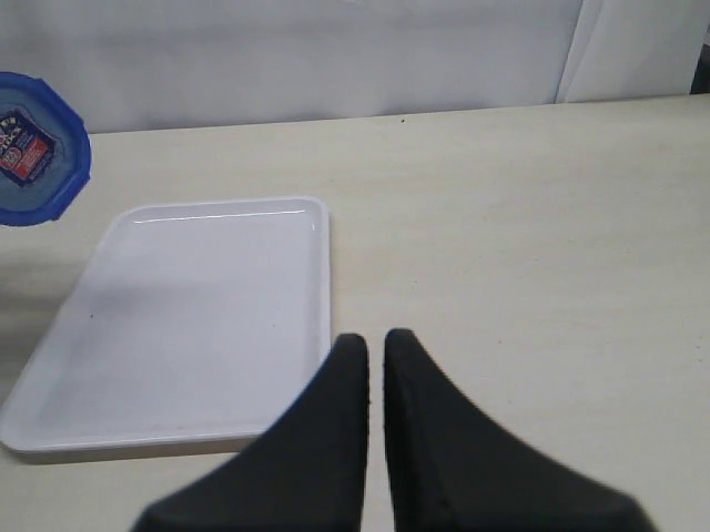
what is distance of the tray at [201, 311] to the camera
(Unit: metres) about 0.416 metres
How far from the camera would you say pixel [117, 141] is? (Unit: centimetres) about 69.1 centimetres
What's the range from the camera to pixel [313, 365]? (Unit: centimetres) about 36.7 centimetres
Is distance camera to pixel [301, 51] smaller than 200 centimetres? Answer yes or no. yes
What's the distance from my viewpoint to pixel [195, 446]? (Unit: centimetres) about 31.8 centimetres
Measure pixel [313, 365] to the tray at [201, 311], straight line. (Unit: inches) about 4.2 inches
